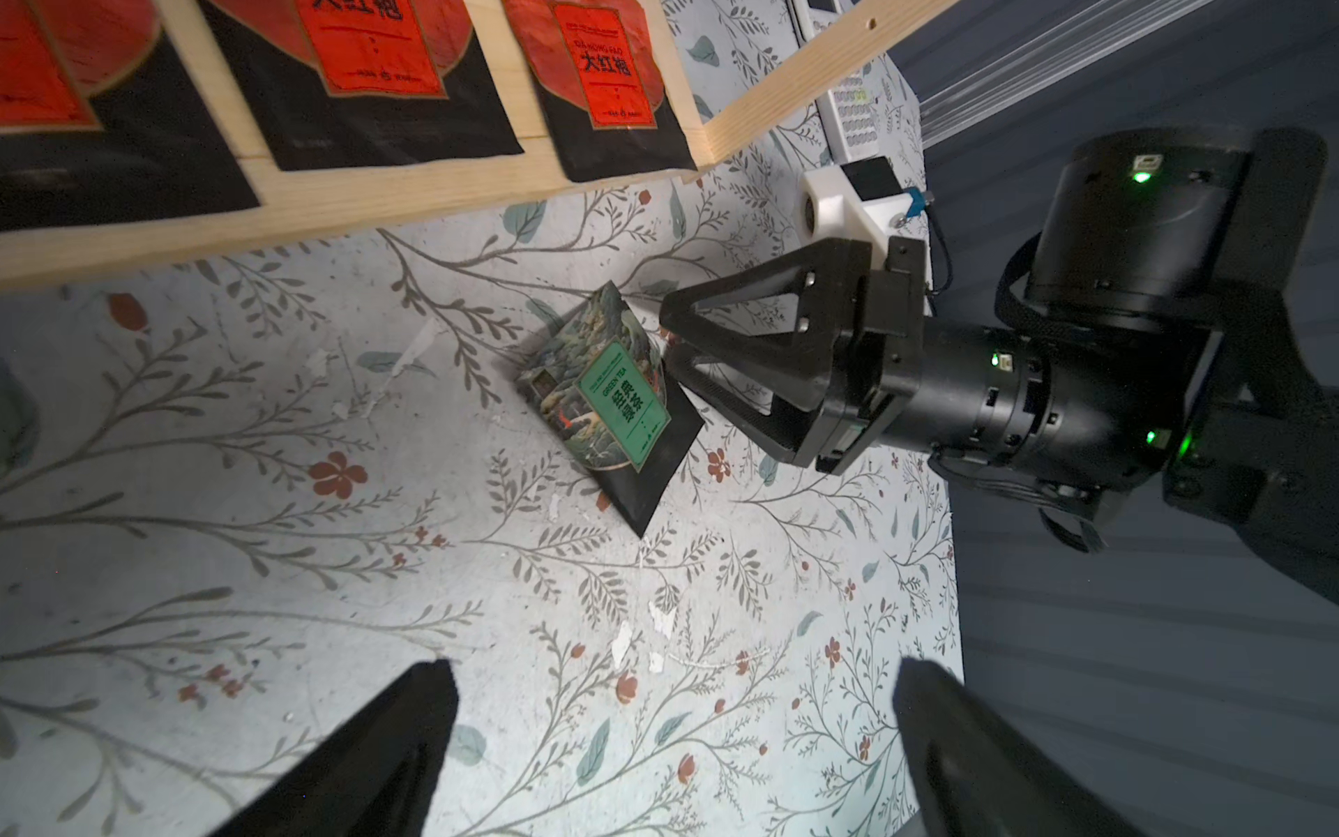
Query: Give me the range from the camera to the red-label tea bags.
1. 10 centimetres
2. 14 centimetres
Result: 2. 14 centimetres
Query: What distance separates the table cover from the camera?
1. 13 centimetres
2. 22 centimetres
3. 64 centimetres
4. 38 centimetres
Result: 1. 13 centimetres
Query: How wide do my fingers need to spread to hold the green tea bag?
1. 9 centimetres
2. 6 centimetres
Result: 1. 9 centimetres
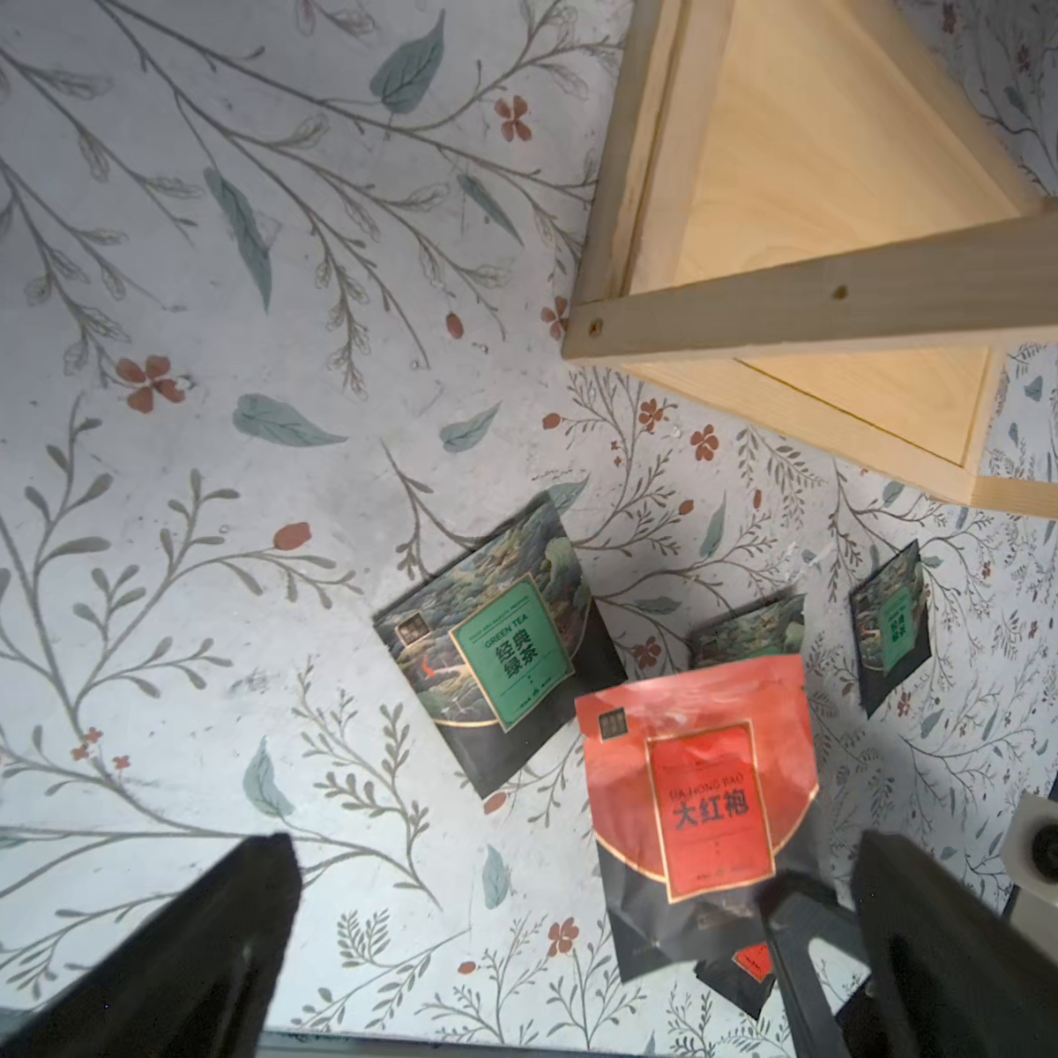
Query: Give me the range from the camera to the green bag.
1. 13 centimetres
2. 41 centimetres
3. 75 centimetres
4. 23 centimetres
Result: 4. 23 centimetres
Query: How wide do my fingers need to spread to hold the green bag?
1. 17 centimetres
2. 8 centimetres
Result: 2. 8 centimetres
